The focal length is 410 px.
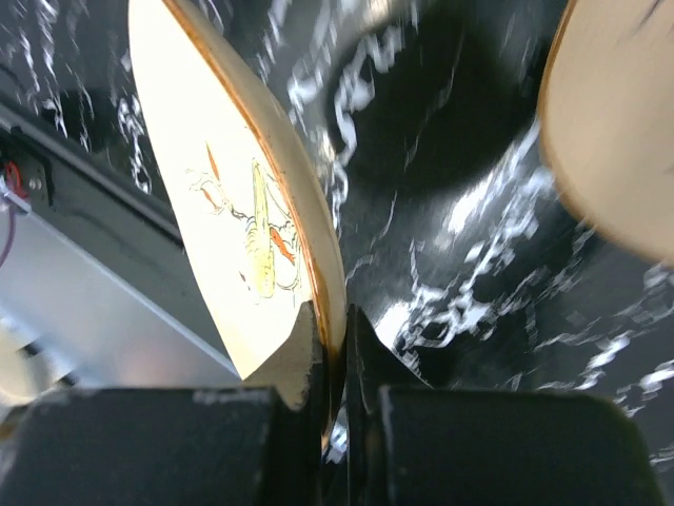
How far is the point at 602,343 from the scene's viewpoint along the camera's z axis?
285 millimetres

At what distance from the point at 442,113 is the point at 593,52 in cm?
8.8

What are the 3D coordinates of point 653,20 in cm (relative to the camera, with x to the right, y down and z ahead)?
(14.7, -11.2, 19.3)

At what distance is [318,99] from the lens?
11.90 inches

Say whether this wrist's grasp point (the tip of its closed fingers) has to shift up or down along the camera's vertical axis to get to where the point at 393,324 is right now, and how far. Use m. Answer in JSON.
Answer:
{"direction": "down", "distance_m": 0.039}

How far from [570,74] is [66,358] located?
89.7cm

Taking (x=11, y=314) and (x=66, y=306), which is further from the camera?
(x=11, y=314)

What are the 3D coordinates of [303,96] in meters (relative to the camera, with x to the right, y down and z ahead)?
(-0.028, -0.120, 0.307)

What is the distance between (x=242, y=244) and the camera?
21.0 cm

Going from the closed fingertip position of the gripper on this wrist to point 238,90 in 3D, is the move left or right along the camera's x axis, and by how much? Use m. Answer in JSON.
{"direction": "left", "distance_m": 0.026}

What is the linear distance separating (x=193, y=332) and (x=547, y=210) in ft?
1.403

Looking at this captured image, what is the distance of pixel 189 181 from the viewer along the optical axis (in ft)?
0.749

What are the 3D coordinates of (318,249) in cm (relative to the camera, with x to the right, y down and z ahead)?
(-0.6, -0.2, 11.5)

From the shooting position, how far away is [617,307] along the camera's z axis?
0.884ft

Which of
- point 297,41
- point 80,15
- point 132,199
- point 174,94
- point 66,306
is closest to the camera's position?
point 174,94

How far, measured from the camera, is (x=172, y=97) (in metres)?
0.200

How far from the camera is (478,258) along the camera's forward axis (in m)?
0.301

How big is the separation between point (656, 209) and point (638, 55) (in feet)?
0.262

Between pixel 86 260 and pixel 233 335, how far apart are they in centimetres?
43.6

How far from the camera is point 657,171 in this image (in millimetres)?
217

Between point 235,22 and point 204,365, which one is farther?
point 204,365

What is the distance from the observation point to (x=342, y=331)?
11.9 cm

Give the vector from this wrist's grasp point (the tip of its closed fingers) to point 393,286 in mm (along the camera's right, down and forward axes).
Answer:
(45, 5, 198)

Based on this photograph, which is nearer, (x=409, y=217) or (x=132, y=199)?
(x=409, y=217)

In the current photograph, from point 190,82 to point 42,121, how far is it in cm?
40.8

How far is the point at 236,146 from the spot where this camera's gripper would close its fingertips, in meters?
0.091

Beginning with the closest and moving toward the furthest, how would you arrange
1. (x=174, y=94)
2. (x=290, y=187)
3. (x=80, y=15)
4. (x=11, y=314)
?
(x=290, y=187) < (x=174, y=94) < (x=80, y=15) < (x=11, y=314)
